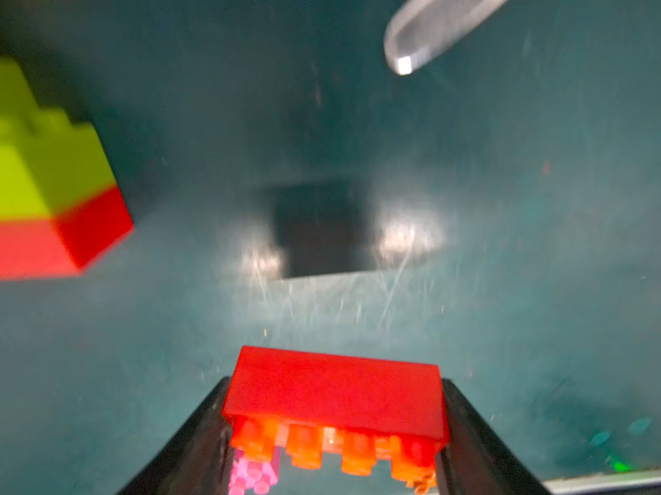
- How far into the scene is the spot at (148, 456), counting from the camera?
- ~8.0 inches
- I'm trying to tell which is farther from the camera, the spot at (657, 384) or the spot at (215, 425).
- The spot at (657, 384)
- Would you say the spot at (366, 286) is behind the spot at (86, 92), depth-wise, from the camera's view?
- Yes
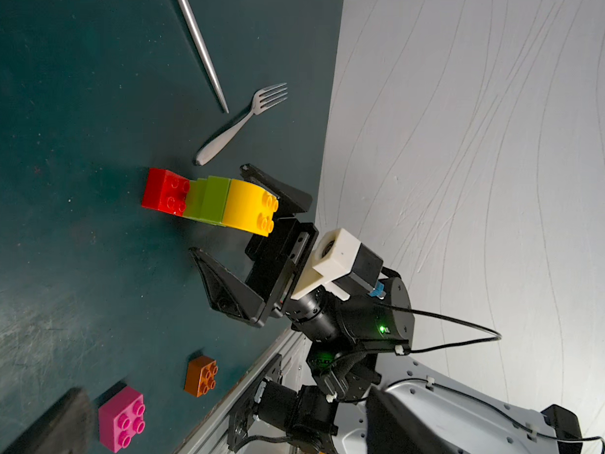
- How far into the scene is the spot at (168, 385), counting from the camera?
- ~12.9 inches
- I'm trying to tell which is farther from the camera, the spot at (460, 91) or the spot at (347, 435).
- The spot at (460, 91)
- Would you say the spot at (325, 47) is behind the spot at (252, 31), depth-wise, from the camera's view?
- Yes
